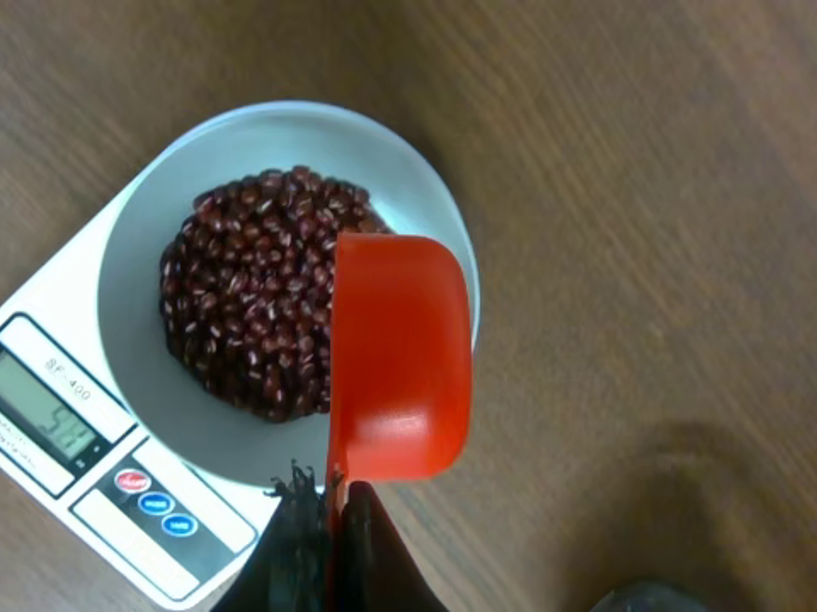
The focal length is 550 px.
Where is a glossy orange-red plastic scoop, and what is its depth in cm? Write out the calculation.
Location: (402, 345)
Edge pixels: (397, 480), (405, 237)
Size in the image = √((405 - 397)² + (480 - 237)²) = 243 px
True size ≈ 5.0 cm
Distance = focal length · true size / size in the image = 550 · 5.0 / 243 = 11.3 cm
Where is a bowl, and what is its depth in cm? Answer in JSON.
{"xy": [278, 135], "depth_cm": 20.7}
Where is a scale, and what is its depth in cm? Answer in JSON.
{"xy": [167, 519], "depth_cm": 24.4}
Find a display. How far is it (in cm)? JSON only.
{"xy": [5, 376], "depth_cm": 22.9}
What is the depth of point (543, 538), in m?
0.28
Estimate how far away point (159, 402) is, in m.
0.18
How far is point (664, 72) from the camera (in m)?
0.26
